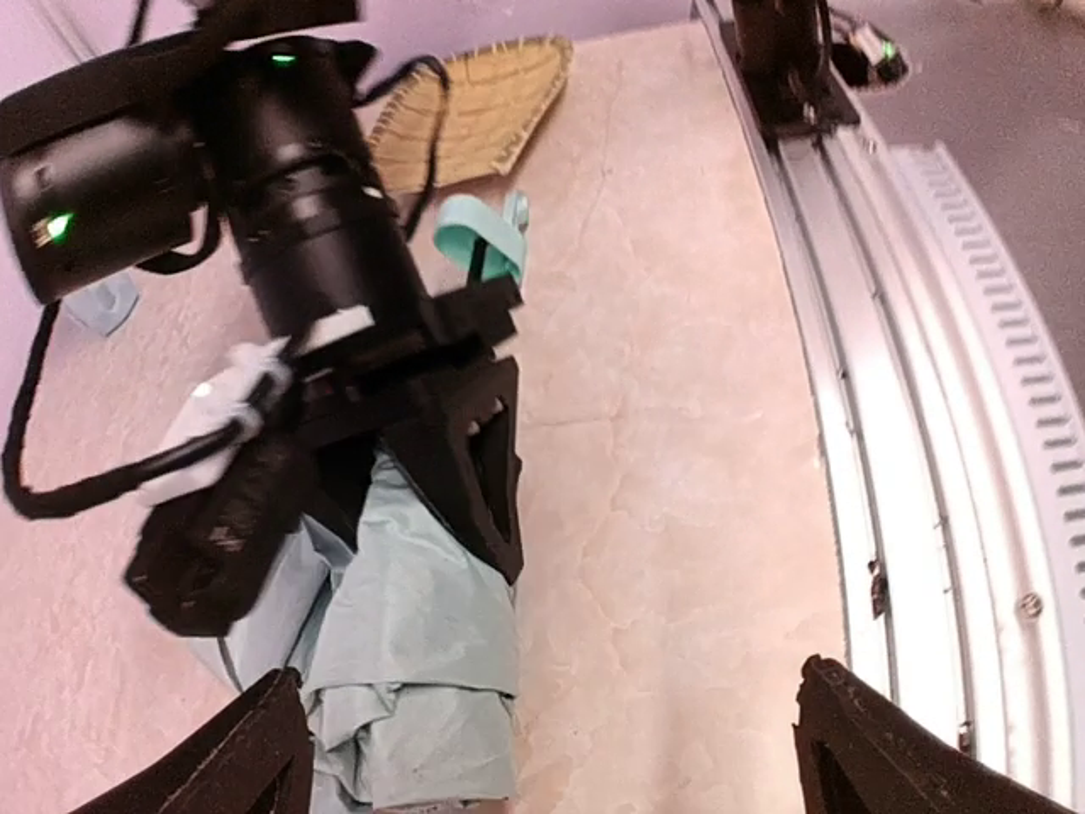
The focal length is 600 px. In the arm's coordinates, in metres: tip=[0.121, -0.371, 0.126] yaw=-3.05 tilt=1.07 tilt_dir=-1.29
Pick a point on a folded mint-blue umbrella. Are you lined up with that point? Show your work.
Folded mint-blue umbrella: at (416, 655)
Where the gripper would land, going straight down: (661, 726)
Offset right in the image: about -0.053 m
Offset up in the image: about 0.018 m
Image right, in the arm's axes = (cos(yaw), sin(yaw)) = (cos(-3.05), sin(-3.05)) = (-0.996, -0.091)
Image up, in the arm's axes = (-sin(yaw), cos(yaw)) = (0.091, -0.996)
Move = offset right * image right + offset up * image up = -0.053 * (-0.996, -0.091) + 0.018 * (0.091, -0.996) = (0.054, -0.013) m
New position = tip + move = (0.121, -0.371) + (0.054, -0.013) = (0.175, -0.384) m
Distance to move = sqrt(0.054^2 + (-0.013)^2) = 0.056 m
Lined up (within 0.02 m)? 0.056 >= 0.02, so no
